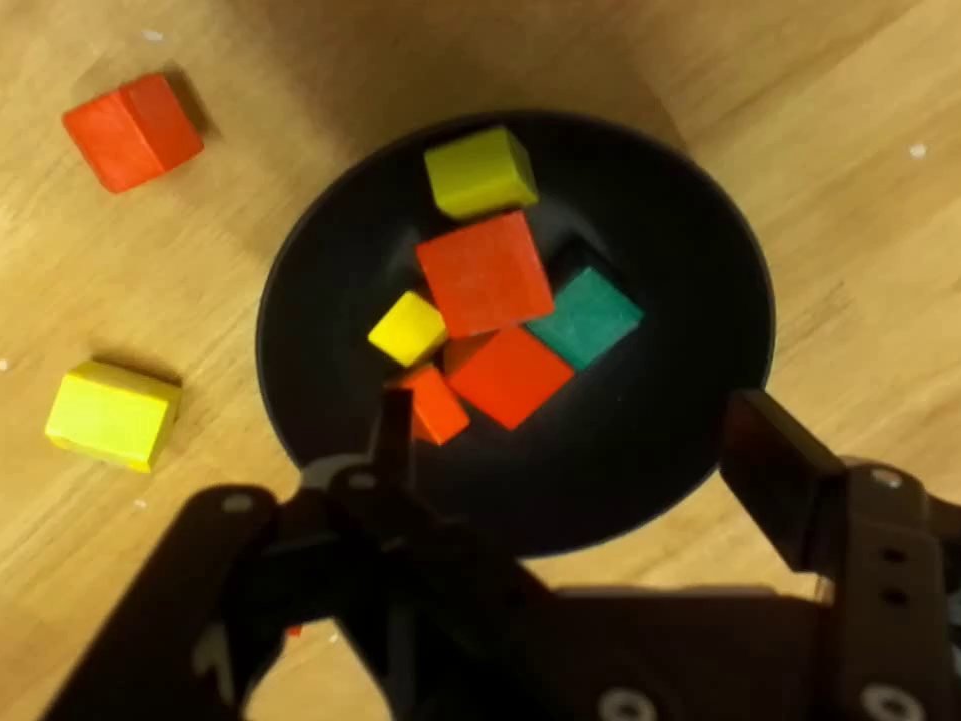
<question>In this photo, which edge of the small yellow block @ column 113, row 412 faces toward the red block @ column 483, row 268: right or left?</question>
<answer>right</answer>
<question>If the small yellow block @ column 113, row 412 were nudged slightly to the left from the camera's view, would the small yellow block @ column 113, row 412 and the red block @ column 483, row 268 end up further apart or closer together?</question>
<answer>further apart</answer>
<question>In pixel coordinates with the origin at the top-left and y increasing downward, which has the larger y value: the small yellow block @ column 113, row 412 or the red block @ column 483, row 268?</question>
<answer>the small yellow block</answer>
